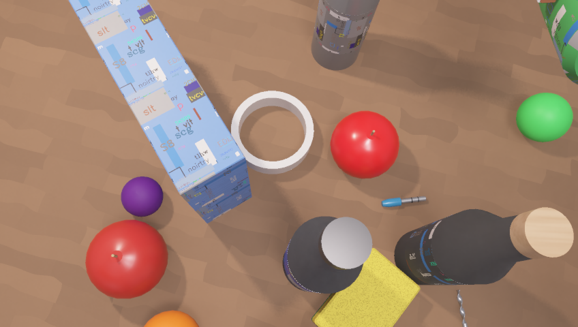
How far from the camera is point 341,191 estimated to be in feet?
1.656

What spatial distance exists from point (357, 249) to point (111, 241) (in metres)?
0.256

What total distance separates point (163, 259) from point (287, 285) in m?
0.132

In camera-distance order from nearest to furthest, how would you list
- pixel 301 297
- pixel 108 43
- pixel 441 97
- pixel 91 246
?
pixel 108 43
pixel 91 246
pixel 301 297
pixel 441 97

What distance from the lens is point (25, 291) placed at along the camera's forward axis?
18.12 inches

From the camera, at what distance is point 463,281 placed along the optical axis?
357mm

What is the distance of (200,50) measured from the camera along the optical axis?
544 mm

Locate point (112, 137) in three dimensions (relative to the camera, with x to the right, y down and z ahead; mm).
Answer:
(-203, -29, 509)

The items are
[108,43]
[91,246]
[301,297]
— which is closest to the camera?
[108,43]

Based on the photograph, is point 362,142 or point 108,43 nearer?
point 108,43

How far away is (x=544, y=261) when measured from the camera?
0.494 metres

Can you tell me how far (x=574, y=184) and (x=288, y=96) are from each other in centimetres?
35.1

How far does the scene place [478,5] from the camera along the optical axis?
581mm

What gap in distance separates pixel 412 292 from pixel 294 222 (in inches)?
5.58

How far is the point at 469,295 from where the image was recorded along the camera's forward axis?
0.480 meters

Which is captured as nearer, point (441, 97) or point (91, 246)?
point (91, 246)

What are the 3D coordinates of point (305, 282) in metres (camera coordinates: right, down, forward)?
(0.013, 0.090, 0.336)

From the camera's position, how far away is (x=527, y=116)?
49.8 centimetres

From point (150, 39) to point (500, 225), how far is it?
0.303m

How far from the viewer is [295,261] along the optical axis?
335 mm

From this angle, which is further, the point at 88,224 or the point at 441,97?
the point at 441,97

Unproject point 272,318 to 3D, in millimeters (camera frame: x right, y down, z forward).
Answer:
(-17, 162, 464)

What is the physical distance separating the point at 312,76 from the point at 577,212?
346 millimetres
